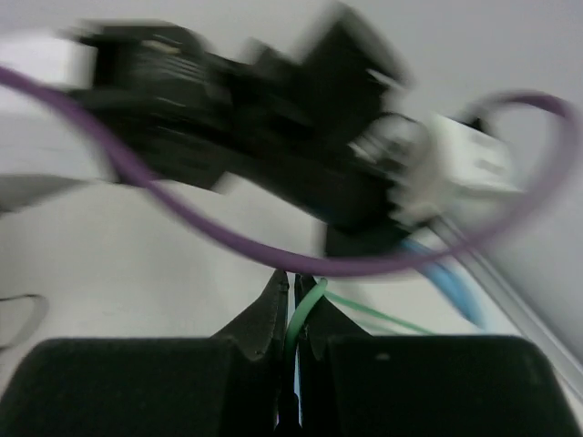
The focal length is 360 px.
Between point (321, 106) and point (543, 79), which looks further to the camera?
point (543, 79)

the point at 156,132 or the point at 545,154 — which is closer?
the point at 156,132

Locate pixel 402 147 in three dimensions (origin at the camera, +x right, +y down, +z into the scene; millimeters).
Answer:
(75, -52, 254)

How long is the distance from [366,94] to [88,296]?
1.790 ft

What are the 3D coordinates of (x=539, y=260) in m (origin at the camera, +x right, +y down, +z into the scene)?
(0.386, 0.063, 0.562)

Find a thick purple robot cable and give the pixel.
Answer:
(229, 238)

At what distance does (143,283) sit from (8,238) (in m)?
0.26

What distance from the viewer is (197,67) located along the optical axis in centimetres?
17.9

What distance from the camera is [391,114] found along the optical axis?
7.65 inches

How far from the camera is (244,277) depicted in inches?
22.79

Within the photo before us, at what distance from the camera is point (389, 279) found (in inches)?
23.19

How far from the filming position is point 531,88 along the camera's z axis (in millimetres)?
474

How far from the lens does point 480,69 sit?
0.53 meters

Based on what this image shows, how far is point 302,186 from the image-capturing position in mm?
223

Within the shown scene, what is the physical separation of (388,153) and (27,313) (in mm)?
578

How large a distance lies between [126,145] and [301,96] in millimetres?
90

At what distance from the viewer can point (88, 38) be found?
0.571 ft

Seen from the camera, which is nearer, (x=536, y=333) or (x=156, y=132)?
(x=156, y=132)

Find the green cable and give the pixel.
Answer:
(305,310)
